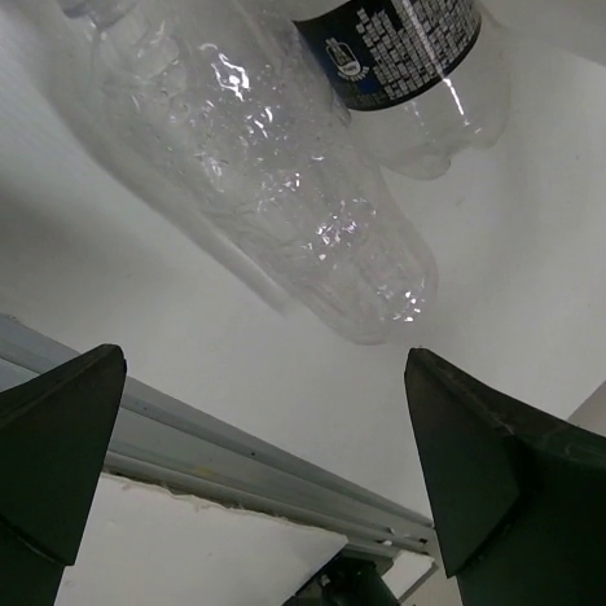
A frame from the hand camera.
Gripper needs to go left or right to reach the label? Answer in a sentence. The lateral correction needed for the label is to the right.
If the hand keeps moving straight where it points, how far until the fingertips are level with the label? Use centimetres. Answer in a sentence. The gripper's remaining advance to be level with the label is 8.0 cm.
